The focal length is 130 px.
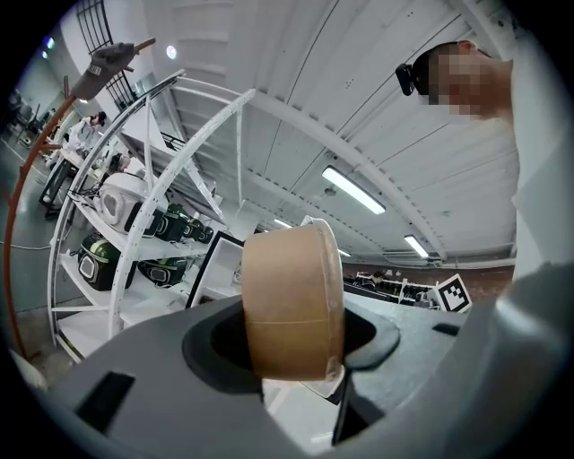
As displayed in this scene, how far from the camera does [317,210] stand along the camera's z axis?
348.8 centimetres

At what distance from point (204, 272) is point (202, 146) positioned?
1.137 meters

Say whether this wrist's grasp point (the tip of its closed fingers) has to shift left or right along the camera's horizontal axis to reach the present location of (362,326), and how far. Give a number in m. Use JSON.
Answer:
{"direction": "right", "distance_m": 0.036}

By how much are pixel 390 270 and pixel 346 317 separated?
5.267 metres

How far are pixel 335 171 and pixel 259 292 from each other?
6.020 feet

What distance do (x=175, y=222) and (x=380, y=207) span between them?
95.75 inches

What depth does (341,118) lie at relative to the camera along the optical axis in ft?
4.115

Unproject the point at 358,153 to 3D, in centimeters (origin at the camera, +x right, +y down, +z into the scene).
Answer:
(91.1, -96.1, 153.3)

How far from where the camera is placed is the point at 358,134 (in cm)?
134.9

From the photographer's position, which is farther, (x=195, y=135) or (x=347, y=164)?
(x=347, y=164)

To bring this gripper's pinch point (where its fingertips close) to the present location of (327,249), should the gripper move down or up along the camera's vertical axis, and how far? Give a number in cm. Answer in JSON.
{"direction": "up", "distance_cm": 3.8}

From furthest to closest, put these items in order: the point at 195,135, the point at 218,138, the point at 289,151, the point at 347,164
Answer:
the point at 289,151
the point at 347,164
the point at 218,138
the point at 195,135

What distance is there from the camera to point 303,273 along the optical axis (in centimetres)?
8.2

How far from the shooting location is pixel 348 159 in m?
1.529

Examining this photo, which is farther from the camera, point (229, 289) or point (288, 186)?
point (288, 186)

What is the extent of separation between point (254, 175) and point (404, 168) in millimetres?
2945

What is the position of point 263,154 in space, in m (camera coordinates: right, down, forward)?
(-0.483, -1.374, 2.366)

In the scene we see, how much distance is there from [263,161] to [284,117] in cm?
133.2

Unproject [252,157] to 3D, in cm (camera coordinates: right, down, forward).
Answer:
(-74.6, -143.6, 255.7)

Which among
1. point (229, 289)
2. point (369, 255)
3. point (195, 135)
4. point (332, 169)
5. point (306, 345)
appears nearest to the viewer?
point (306, 345)

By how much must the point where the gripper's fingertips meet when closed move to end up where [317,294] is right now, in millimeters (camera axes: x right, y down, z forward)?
(10, -12, -33)

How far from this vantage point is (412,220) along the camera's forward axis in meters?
1.897

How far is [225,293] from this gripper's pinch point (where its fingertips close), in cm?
63.5

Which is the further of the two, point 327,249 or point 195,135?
point 195,135

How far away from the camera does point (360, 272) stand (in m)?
4.681

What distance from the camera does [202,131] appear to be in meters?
0.442

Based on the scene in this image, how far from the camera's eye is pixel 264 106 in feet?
4.067
